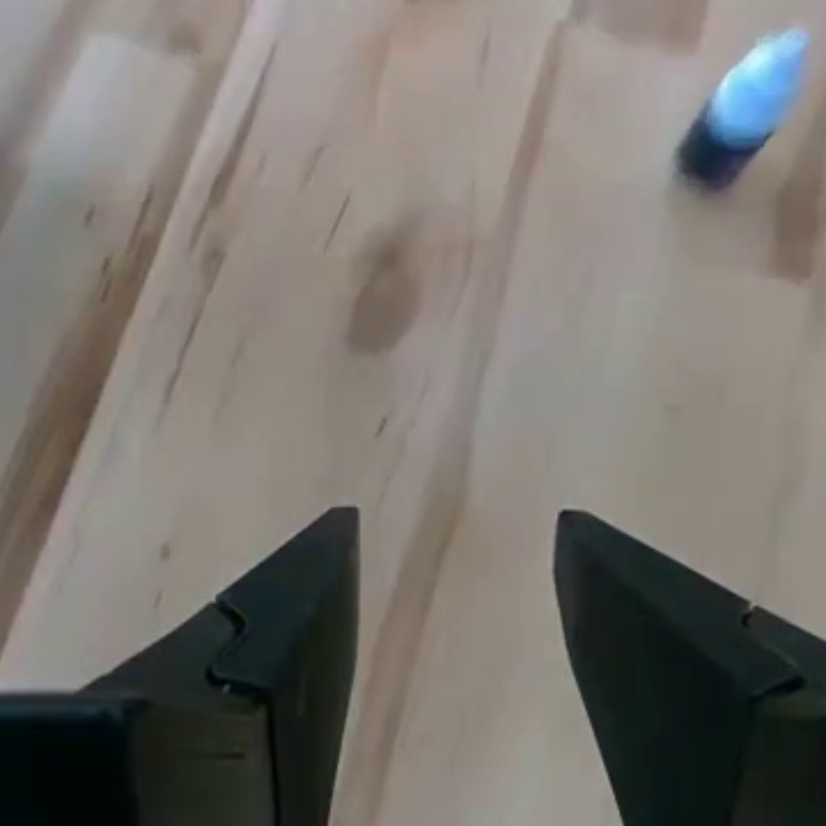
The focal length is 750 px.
Should a rope on the white cap @ x=760, y=83 be pulled rightwards to centre it in the frame?

No

Taking leftward in the camera view as positive, is the sideways position of the white cap @ x=760, y=83 minus that of the gripper positive or negative?

Negative

